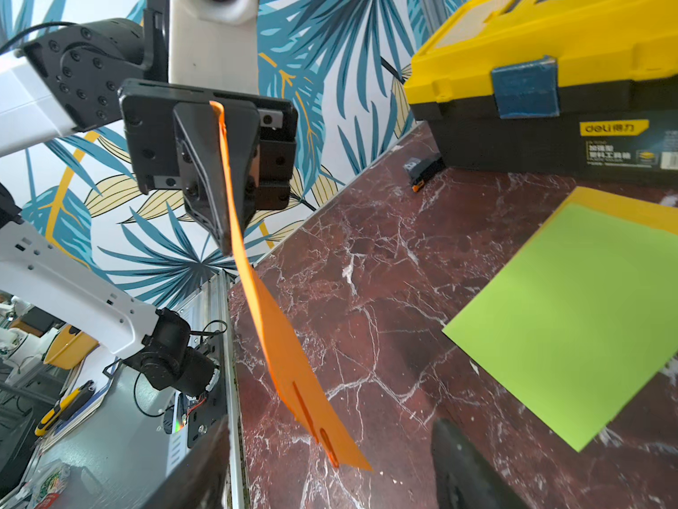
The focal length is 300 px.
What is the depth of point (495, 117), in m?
0.380
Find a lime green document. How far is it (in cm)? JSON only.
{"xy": [605, 294], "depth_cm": 28.7}
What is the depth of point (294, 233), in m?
0.690
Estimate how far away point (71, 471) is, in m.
0.585
